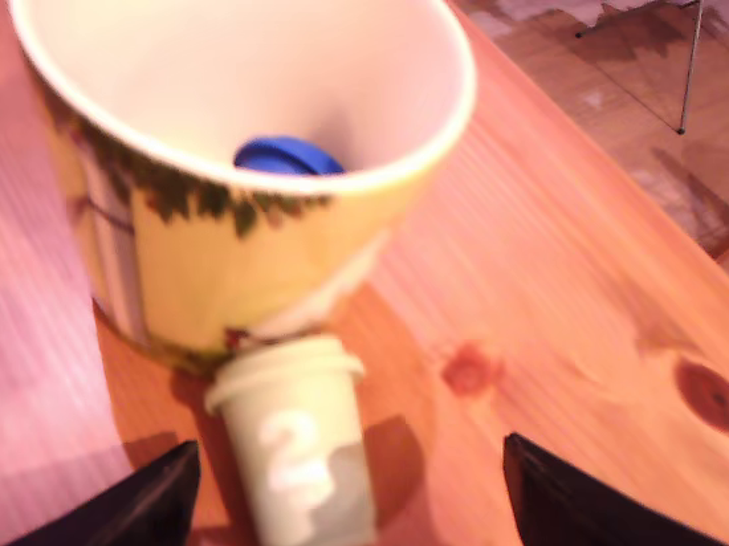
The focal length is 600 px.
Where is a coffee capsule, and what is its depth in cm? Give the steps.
Position in the image: (294, 459)
Edges: (238, 468), (362, 434)
Span in the image = sqrt((362 - 238)**2 + (468 - 434)**2) = 129 px
True span ~ 2.7 cm
Distance from the camera = focal length * true span / span in the image = 600 * 2.7 / 129 = 12.6 cm
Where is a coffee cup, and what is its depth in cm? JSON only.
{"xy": [229, 225], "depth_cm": 9.4}
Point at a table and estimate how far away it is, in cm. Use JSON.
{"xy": [587, 280], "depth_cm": 20.3}
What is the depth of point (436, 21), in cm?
12.1
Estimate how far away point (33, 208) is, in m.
0.167
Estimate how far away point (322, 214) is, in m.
0.094
